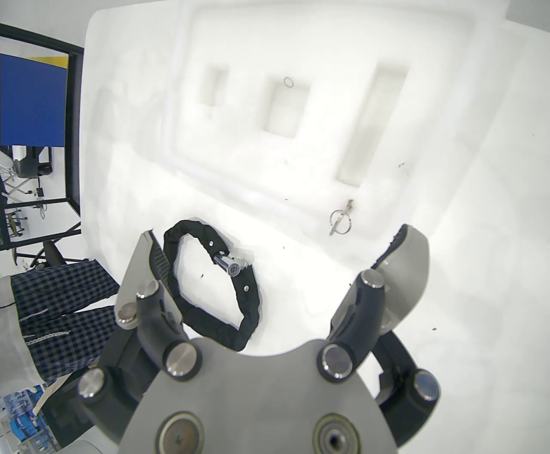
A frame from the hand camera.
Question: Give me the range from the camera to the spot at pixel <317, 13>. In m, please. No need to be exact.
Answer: 0.17 meters.

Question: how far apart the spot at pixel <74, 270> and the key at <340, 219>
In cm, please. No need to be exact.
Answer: 97 centimeters.

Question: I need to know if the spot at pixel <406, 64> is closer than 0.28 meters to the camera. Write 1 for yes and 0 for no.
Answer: 1

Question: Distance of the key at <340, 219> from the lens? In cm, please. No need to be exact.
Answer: 19 centimeters.

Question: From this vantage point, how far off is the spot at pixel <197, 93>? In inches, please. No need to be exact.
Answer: 10 inches.

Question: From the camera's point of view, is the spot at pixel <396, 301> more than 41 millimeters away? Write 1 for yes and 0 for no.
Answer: 1

